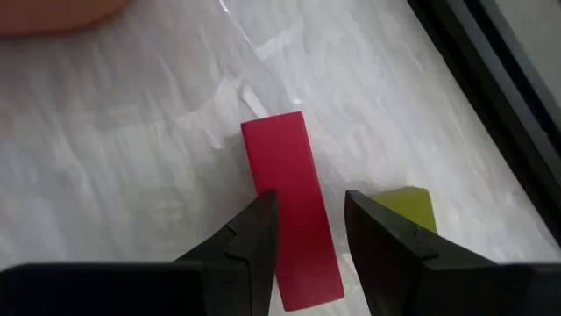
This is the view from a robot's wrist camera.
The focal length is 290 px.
> Would a block dropped immediately to the image-right of the long red block located at (x=289, y=188) crowd the space between the long red block located at (x=289, y=188) and the yellow-green block located at (x=411, y=208)?
Yes.
> If someone said the yellow-green block located at (x=411, y=208) is to the right of the long red block located at (x=289, y=188) in this photo, would they be right?
Yes.
> If pixels are streamed from the bottom row upward, does the black frame rail located at (x=491, y=70) arrive before the yellow-green block located at (x=411, y=208)?
No.
